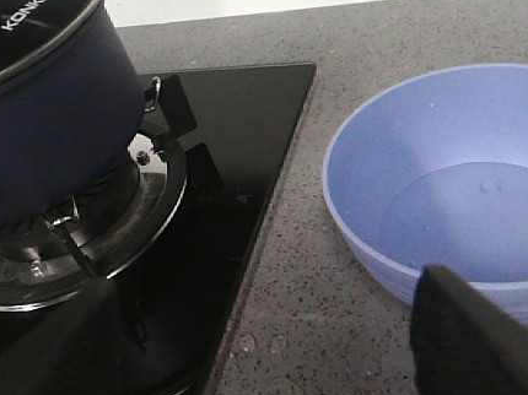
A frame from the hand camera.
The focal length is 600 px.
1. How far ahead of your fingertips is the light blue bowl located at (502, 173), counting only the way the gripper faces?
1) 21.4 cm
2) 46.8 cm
1) 21.4 cm
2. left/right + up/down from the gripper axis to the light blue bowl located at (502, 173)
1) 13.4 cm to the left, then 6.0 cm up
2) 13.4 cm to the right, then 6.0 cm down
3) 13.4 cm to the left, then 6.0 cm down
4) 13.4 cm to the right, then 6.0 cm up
2) 13.4 cm to the right, then 6.0 cm down
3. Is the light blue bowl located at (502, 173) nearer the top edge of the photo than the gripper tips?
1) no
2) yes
2) yes
